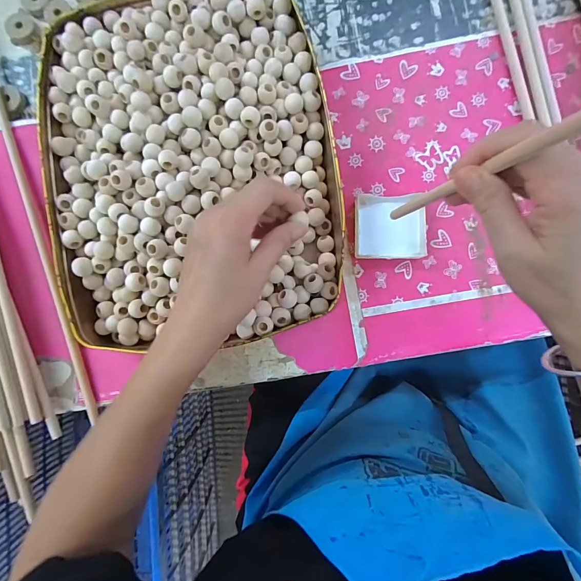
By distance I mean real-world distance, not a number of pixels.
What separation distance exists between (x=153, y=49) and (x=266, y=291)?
0.28 meters

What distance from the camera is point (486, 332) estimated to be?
37.1 centimetres

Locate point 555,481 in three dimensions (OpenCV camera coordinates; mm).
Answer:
(304, 219, 388)

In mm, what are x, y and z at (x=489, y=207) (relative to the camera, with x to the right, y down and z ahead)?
(130, -55, 218)

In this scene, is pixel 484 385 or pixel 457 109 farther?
pixel 484 385

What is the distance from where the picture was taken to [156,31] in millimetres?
339

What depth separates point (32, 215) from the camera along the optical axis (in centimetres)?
38.6

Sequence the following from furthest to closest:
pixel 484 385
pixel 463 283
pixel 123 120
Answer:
pixel 484 385
pixel 463 283
pixel 123 120

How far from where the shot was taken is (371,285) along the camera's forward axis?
1.249 ft

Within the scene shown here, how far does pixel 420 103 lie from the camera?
1.265 ft

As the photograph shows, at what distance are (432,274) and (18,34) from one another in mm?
571

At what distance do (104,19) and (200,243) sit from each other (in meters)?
0.30

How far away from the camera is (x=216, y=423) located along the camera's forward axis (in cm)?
103.5

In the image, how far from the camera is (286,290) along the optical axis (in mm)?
332

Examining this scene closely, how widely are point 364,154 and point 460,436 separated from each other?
1.144 feet

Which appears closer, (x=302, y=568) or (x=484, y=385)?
(x=302, y=568)

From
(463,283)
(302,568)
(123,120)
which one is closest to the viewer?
(302,568)

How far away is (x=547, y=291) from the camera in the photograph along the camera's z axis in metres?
0.21

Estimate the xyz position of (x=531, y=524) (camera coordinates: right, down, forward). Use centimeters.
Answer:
(13.9, 13.5, 19.5)

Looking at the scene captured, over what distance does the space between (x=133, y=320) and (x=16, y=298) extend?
0.16 metres

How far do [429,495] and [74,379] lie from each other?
0.38m

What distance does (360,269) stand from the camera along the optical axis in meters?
0.38

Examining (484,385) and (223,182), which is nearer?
(223,182)
